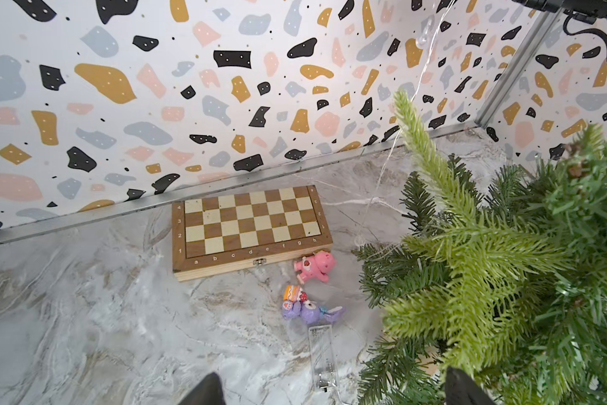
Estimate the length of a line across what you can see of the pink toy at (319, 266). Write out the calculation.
Real size ≈ 6.4 cm
Edge pixels: (294, 268), (334, 266)
Size in pixels = √((334 − 294)² + (268 − 266)²) = 40 px
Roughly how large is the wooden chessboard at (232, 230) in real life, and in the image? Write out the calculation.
Real size ≈ 23.5 cm
Edge pixels: (172, 242), (323, 213)
Size in pixels = √((323 − 172)² + (242 − 213)²) = 154 px
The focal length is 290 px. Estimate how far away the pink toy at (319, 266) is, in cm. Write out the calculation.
Depth = focal length × real size ÷ size in pixels = 290 × 6.4 ÷ 40 = 46.4 cm
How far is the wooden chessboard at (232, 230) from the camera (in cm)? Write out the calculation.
Depth = focal length × real size ÷ size in pixels = 290 × 23.5 ÷ 154 = 44.3 cm
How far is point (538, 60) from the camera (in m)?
0.675
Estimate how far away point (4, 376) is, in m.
0.336
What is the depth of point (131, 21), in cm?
32.3
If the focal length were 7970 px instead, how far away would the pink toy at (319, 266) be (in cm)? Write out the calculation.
Depth = focal length × real size ÷ size in pixels = 7970 × 6.4 ÷ 40 = 1275.2 cm
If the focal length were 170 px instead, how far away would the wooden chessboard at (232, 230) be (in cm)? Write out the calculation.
Depth = focal length × real size ÷ size in pixels = 170 × 23.5 ÷ 154 = 25.9 cm
